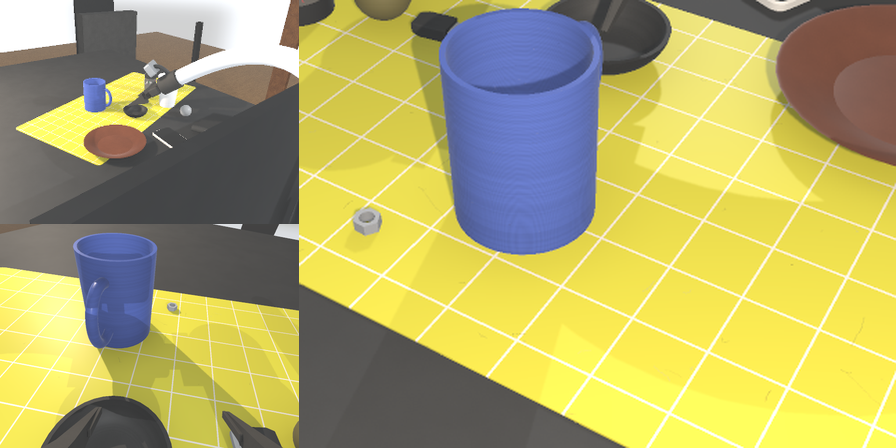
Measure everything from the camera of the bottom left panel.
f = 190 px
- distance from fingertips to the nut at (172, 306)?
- 6.8 in
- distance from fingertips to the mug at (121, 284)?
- 4.2 in
